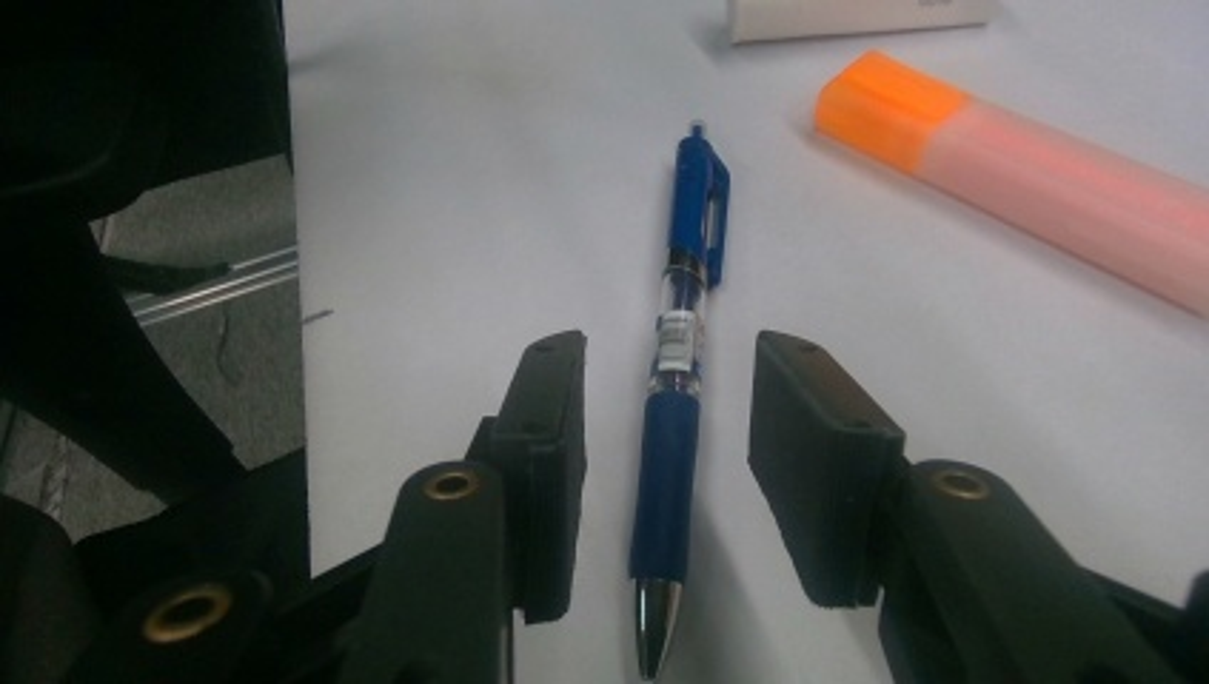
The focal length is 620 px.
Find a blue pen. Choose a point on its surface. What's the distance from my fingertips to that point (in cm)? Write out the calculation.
Where the fingertips would meet: pixel (655, 378), depth: about 11.2 cm
Blue pen: pixel (702, 178), depth: about 17.1 cm
Forward = object depth - fingertip depth = 17.1 - 11.2 = 5.9 cm
Right of the fingertips: about 1.8 cm
Down from the fingertips: about -5.2 cm
Straight-line distance = sqrt(forward^2 + right^2 + down^2) = sqrt(5.9^2 + 1.8^2 + (-5.2)^2) = 8.1 cm
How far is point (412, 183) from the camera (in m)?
0.197
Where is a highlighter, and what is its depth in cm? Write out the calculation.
Pixel: (1102, 206)
Edge pixels: (1007, 219), (1050, 129)
Apparent size = sqrt((1050 - 1007)^2 + (219 - 129)^2) = 100 px
True size: about 2.5 cm
Depth = focal length * true size / apparent size = 620 * 2.5 / 100 = 15.5 cm
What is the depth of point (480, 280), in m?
0.171
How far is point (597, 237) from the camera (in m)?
0.175
